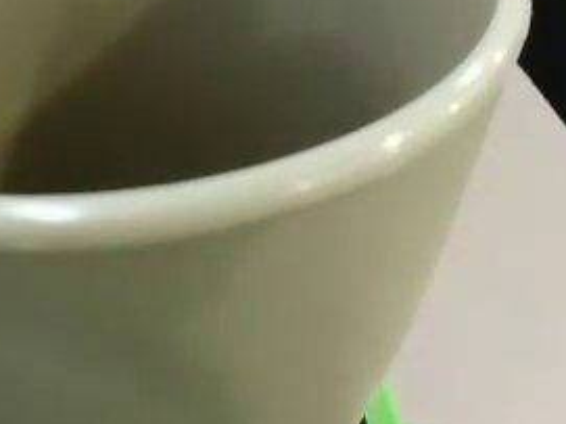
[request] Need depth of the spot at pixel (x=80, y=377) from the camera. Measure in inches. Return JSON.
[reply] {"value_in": 2}
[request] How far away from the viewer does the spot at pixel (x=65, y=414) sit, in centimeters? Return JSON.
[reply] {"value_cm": 6}
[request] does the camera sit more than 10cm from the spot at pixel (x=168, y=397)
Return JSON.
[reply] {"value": false}
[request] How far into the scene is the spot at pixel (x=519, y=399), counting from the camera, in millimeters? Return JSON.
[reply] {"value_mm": 251}
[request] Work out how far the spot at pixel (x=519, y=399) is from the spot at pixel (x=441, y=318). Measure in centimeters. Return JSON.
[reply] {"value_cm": 4}
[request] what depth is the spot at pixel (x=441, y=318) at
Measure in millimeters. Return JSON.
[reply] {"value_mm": 275}
